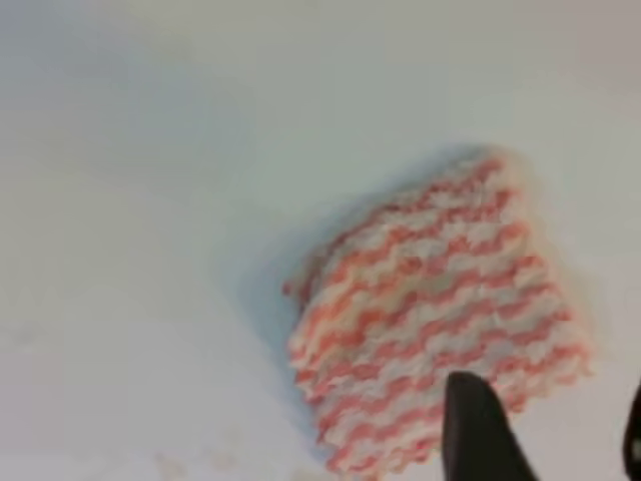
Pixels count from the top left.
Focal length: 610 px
- I'd like the distance from the camera to the rag seen at (442,321).
- Looks like 24.7 cm.
- is the camera less than 10 cm away from the spot at (497,309)
True or false?
- False.
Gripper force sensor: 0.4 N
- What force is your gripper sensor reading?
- My gripper force sensor reads 0.4 N.
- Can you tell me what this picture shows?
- A crumpled red and white striped cloth lies on a pale surface, with dark gripper fingers at the lower right edge.
- the depth at the spot at (108,410)?
- 27.5 cm or so.
- What's the as-the-crow-flies distance from the rag seen at (442,321) to the spot at (108,390)?
- Straight line: 15.1 cm.
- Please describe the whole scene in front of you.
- I'm looking at a pale, mostly bare surface with a piece of wavy-striped red and white cloth lying on it. My dark gripper fingers show at the lower right, and the image is rather blurry.
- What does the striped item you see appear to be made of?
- Fabric
